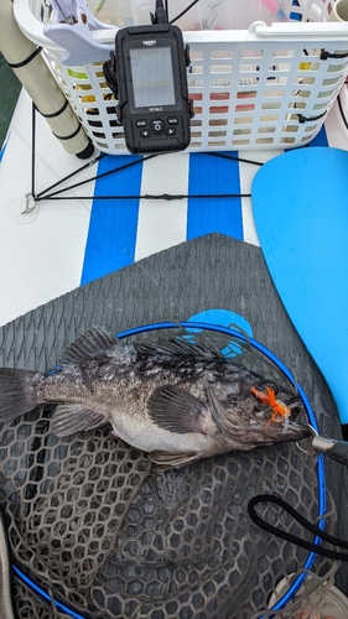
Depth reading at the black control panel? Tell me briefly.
25.8 in.
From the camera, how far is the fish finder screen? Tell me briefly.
25.5 in from the camera.
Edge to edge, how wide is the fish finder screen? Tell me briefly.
1.8 in, roughly.
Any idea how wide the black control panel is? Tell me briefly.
Close to 3.4 in.
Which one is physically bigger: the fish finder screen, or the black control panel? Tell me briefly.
the black control panel
